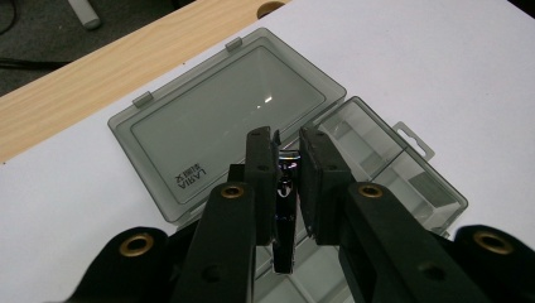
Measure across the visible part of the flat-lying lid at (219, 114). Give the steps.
Actual span ≈ 20.0 cm
Edge pixels: (140, 175), (299, 54)
Apparent span = √((299 - 140)² + (175 - 54)²) = 200 px
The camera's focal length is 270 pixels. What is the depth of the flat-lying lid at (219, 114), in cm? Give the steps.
Depth = focal length · actual span / apparent span = 270 · 20.0 / 200 = 27.0 cm
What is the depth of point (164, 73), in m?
0.296
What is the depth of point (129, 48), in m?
0.330
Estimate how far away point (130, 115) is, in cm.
27.1
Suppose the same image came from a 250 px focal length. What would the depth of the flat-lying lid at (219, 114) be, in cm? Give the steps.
Depth = focal length · actual span / apparent span = 250 · 20.0 / 200 = 25.0 cm
